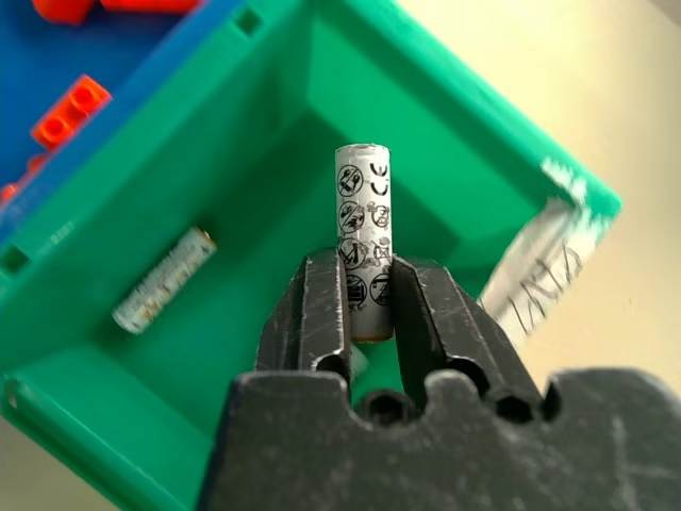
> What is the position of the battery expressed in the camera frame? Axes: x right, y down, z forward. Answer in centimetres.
(-5.7, -0.3, 16.9)
